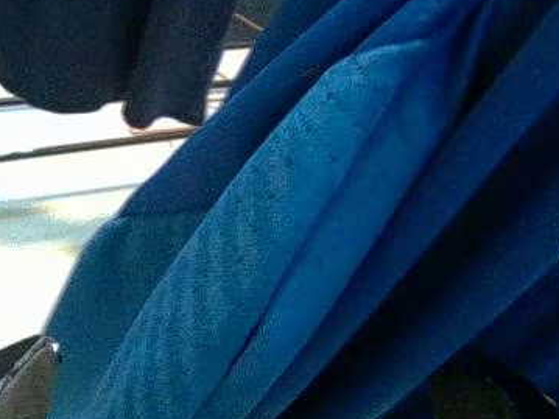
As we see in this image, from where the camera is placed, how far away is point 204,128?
0.12 meters

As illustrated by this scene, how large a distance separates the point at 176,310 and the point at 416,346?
3.6 centimetres

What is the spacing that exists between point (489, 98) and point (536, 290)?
0.03 metres

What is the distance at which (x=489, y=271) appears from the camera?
88mm

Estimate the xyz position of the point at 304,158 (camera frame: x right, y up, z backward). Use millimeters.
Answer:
(3, 6, -80)

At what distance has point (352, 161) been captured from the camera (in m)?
0.08

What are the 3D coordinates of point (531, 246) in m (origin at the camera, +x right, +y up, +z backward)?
(0.032, -0.005, -0.085)

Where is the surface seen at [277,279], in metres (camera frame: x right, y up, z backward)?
(0.000, -0.009, -0.082)

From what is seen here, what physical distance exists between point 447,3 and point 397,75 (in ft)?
0.04

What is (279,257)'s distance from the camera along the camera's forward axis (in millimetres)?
81

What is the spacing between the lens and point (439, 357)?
0.10 meters

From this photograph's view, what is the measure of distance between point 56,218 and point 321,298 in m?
0.91

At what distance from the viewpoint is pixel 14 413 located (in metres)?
0.09

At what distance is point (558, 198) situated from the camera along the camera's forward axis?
82 mm

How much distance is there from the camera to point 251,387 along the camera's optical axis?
8.5 cm

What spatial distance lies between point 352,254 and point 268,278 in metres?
0.01

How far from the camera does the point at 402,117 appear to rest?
0.260 feet

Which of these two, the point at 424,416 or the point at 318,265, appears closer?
the point at 318,265

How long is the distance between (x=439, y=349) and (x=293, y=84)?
0.04m

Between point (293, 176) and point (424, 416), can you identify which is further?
point (424, 416)
